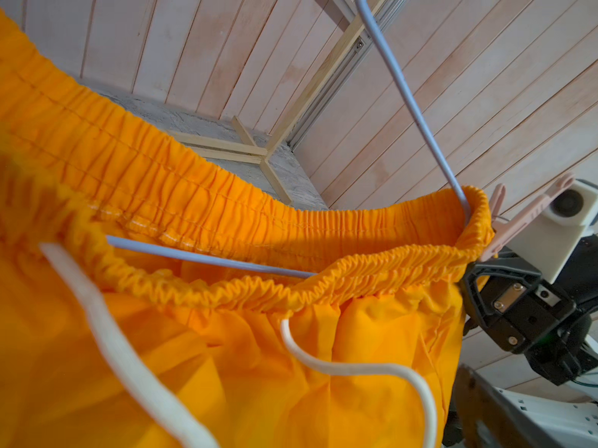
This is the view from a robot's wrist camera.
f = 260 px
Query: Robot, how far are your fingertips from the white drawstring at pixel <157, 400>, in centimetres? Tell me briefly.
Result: The white drawstring at pixel <157, 400> is 5.7 centimeters away.
